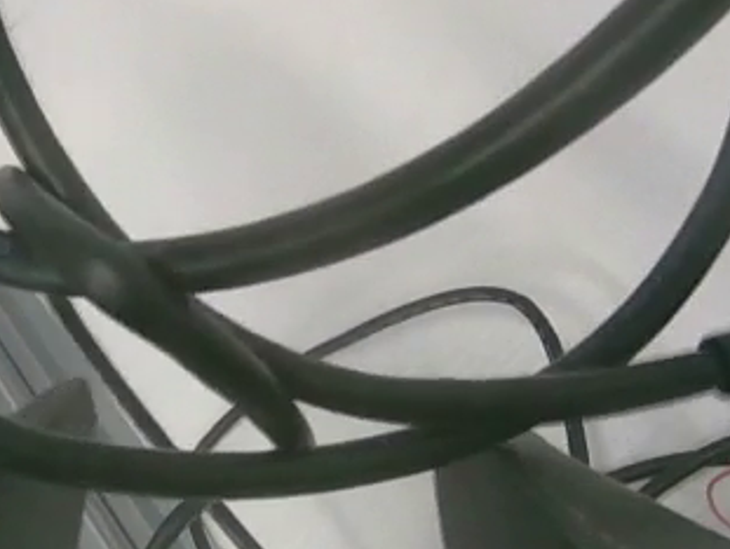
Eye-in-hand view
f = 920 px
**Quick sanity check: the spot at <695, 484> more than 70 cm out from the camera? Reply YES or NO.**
NO

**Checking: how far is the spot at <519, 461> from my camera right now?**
Depth: 11.0 cm.

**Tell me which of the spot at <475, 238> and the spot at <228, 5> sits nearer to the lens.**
I'd say the spot at <475, 238>.

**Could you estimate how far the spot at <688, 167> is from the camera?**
33.6 cm from the camera.

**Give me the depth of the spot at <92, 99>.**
Approximately 44.7 cm.

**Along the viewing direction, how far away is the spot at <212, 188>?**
About 40.3 cm from the camera.

